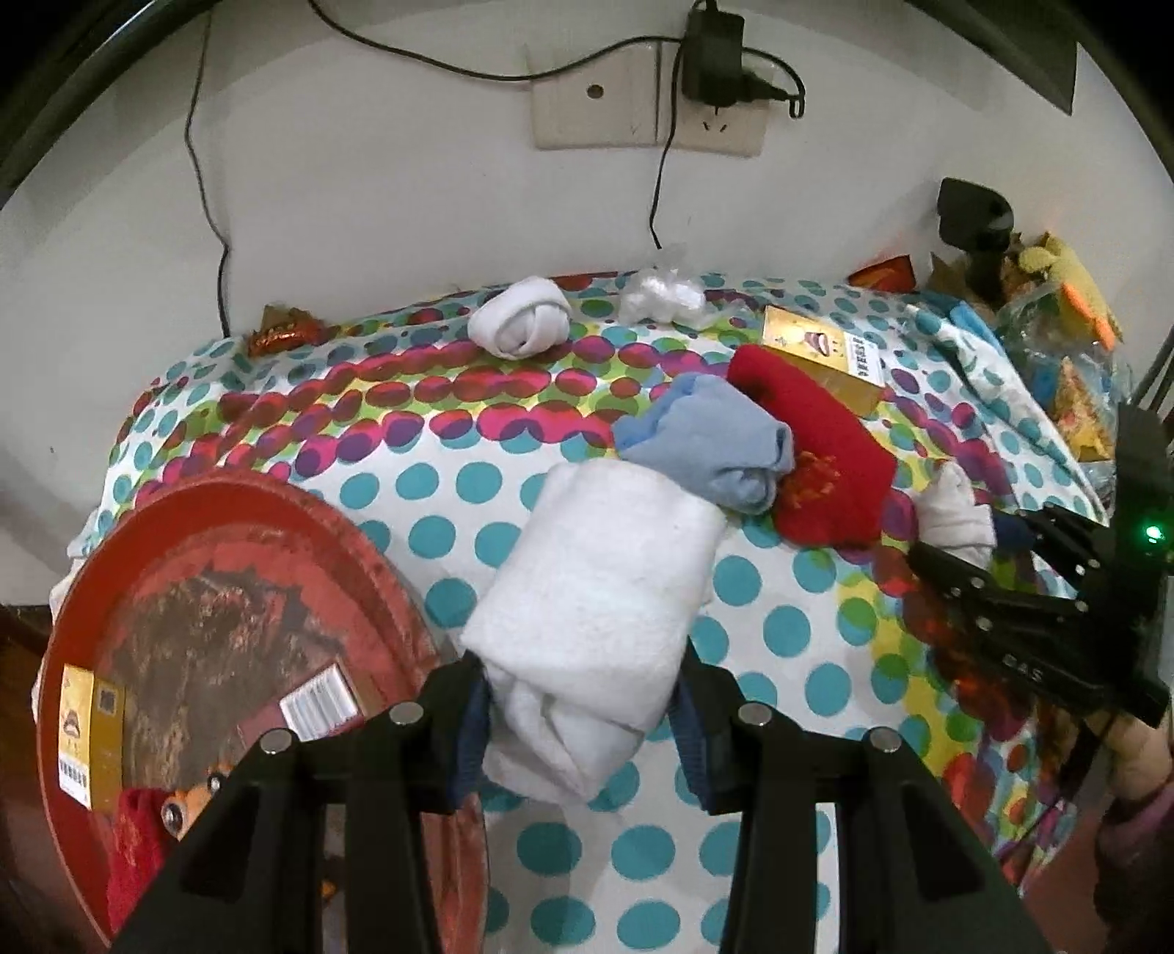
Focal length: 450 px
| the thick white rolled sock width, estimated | 0.05 meters |
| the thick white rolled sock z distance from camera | 0.09 meters |
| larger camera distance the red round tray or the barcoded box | the red round tray |
